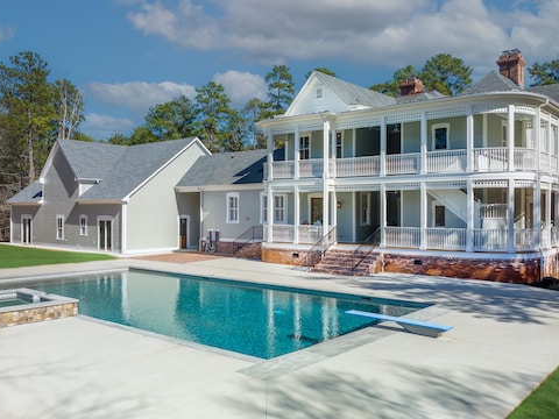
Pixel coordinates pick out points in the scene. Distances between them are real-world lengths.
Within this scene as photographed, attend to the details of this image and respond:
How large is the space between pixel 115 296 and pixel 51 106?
114ft

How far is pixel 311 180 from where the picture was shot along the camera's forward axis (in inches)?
913

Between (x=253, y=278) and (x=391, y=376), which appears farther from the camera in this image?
(x=253, y=278)

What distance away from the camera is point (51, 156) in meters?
33.8

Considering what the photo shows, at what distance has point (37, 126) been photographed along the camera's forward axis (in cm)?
4425

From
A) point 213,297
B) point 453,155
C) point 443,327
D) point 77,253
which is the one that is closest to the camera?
point 443,327

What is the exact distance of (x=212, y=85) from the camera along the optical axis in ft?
175

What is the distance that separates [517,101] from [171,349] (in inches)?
632

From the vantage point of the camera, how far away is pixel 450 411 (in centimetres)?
630

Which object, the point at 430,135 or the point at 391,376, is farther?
the point at 430,135

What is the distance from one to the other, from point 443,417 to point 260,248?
69.5ft

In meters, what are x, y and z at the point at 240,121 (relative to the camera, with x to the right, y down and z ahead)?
(-4.32, -9.73, 54.41)

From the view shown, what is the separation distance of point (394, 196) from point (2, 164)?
3843cm

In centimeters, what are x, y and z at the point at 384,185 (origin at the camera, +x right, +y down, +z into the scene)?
(457, -103, 2130)

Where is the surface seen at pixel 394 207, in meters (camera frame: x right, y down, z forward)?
(5.77, -0.09, 24.73)

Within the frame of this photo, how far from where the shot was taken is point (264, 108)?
53.6m

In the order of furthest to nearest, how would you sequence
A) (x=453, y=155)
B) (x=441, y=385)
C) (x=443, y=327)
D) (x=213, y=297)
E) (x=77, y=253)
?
(x=77, y=253)
(x=453, y=155)
(x=213, y=297)
(x=443, y=327)
(x=441, y=385)

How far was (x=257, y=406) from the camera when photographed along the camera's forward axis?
20.9 feet

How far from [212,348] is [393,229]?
517 inches

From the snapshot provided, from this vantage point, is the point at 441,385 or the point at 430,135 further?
the point at 430,135

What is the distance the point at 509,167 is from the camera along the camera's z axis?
1842 centimetres

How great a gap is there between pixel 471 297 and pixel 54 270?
17127 mm

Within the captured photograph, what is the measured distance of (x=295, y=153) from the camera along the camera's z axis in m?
23.6
